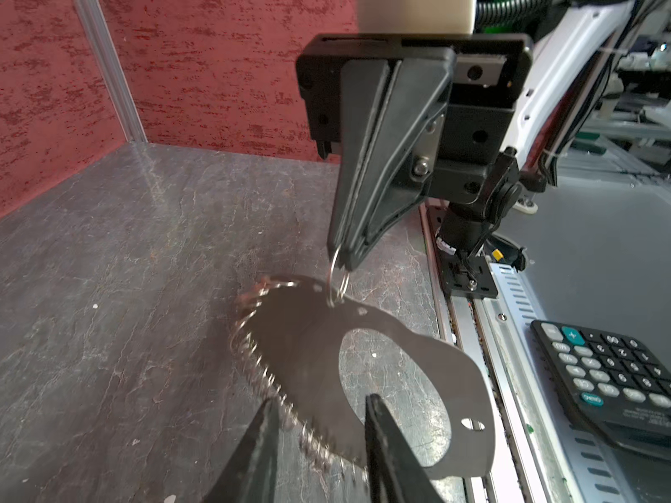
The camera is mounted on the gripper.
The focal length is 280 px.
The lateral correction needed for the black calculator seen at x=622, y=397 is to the right.
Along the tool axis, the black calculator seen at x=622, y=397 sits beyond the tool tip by 0.113 m.
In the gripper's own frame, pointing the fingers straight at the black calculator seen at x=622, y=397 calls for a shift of 0.280 m right and 0.146 m down.
